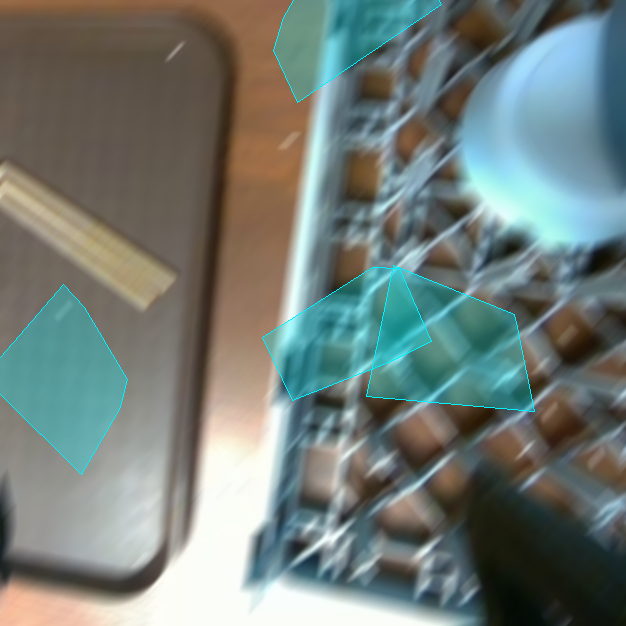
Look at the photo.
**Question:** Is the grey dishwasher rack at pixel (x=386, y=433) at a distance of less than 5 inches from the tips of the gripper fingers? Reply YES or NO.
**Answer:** NO

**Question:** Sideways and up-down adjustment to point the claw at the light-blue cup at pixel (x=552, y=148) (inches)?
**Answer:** Right: 5.8 inches, up: 1.2 inches

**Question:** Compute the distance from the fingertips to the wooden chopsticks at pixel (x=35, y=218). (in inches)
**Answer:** 14.6 inches

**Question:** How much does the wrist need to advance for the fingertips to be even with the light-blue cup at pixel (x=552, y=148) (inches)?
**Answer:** 8.0 inches

